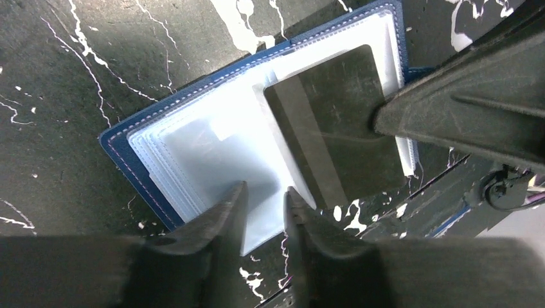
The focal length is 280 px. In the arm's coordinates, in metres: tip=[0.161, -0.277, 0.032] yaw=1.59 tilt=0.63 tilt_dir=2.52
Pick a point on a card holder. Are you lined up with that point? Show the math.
Card holder: at (193, 154)
Going straight down, the gripper lands at: (257, 183)
Offset right in the image ≈ -0.034 m
Offset up in the image ≈ 0.022 m
Image right, in the arm's axes = (cos(yaw), sin(yaw)) = (cos(1.59), sin(1.59)) = (-0.019, 1.000)
Image up, in the arm's axes = (-sin(yaw), cos(yaw)) = (-1.000, -0.019)
Move = offset right × image right + offset up × image up = -0.034 × (-0.019, 1.000) + 0.022 × (-1.000, -0.019) = (-0.021, -0.034) m
Goal = tip + move = (0.161, -0.277) + (-0.021, -0.034) = (0.140, -0.311) m
Length of the move = √((-0.021)² + (-0.034)²) = 0.040 m
Lined up (within 0.02 m)? 0.040 ≥ 0.02, so no
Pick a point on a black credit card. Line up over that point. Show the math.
Black credit card: at (331, 128)
Going straight down, the gripper lands at: (257, 183)
Offset right in the image ≈ 0.035 m
Offset up in the image ≈ 0.031 m
Image right, in the arm's axes = (cos(yaw), sin(yaw)) = (cos(1.59), sin(1.59)) = (-0.019, 1.000)
Image up, in the arm's axes = (-sin(yaw), cos(yaw)) = (-1.000, -0.019)
Move = offset right × image right + offset up × image up = 0.035 × (-0.019, 1.000) + 0.031 × (-1.000, -0.019) = (-0.032, 0.034) m
Goal = tip + move = (0.161, -0.277) + (-0.032, 0.034) = (0.129, -0.243) m
Length of the move = √((-0.032)² + 0.034²) = 0.047 m
Lined up before moving (within 0.02 m)? 0.047 ≥ 0.02, so no
